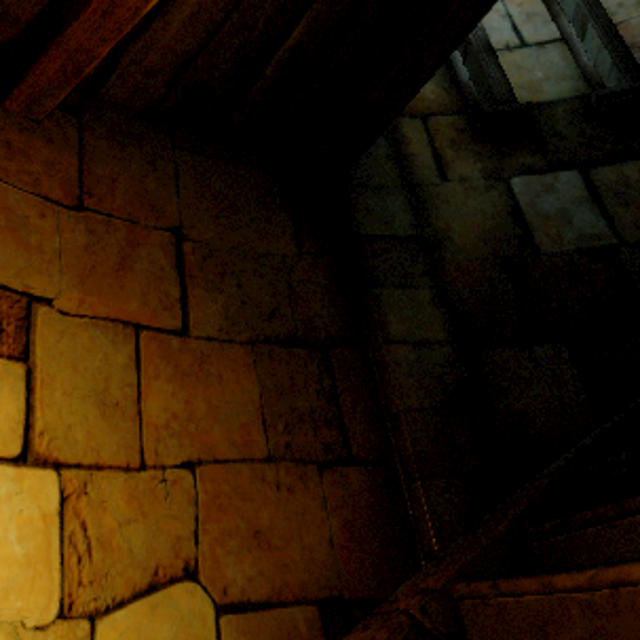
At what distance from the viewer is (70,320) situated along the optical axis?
307cm

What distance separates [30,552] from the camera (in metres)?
2.57

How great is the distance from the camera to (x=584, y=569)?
9.23ft

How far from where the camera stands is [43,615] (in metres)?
2.53

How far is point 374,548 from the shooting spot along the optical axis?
3.68 meters

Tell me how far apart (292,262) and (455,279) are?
111cm

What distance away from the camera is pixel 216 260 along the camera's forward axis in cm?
388

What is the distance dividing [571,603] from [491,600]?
1.33 feet

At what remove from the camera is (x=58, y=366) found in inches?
115

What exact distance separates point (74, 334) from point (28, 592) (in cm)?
108

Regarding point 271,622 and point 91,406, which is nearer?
point 91,406

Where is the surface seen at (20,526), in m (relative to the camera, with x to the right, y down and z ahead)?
(-1.16, 0.79, 2.56)

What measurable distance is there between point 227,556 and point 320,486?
0.65 meters

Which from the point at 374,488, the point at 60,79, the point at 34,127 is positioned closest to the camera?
the point at 60,79

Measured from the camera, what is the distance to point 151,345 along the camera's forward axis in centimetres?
336

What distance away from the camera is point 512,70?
5.51 meters

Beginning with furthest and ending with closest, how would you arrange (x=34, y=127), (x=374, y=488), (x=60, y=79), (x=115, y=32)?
(x=374, y=488), (x=34, y=127), (x=60, y=79), (x=115, y=32)

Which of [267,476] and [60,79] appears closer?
[60,79]

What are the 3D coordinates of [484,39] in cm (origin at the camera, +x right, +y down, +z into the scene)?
(130, -230, 558)

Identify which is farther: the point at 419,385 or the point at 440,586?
the point at 419,385

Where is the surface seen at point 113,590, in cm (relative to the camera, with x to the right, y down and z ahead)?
(-85, 107, 278)

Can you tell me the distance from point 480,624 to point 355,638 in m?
0.51

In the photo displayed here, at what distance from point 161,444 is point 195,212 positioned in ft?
4.66
